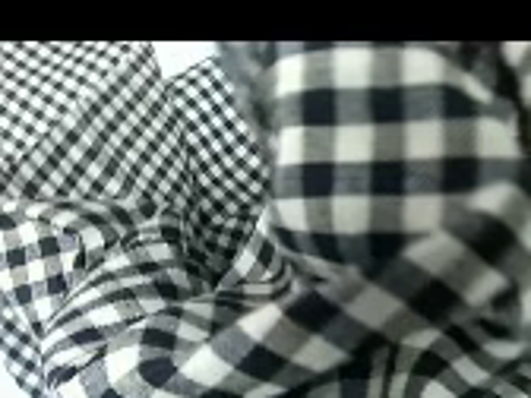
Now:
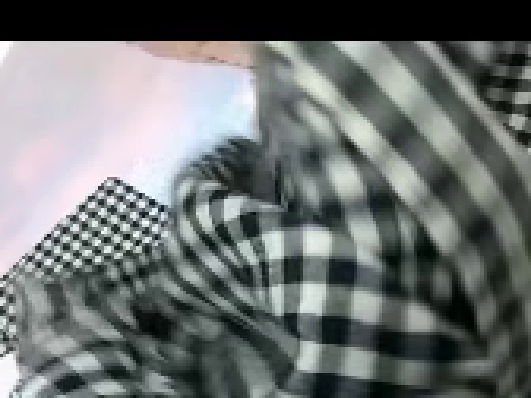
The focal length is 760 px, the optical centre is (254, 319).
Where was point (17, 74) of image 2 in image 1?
out of view
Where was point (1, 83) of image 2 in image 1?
out of view
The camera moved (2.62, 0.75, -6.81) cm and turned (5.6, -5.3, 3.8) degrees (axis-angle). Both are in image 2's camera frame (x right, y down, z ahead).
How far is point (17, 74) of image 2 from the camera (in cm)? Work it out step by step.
Same point in image 1: out of view, so can't triangulate
Depth by eye ≈ 60.0 cm
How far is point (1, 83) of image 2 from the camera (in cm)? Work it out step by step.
Same point in image 1: out of view, so can't triangulate
Depth by eye ≈ 60.1 cm
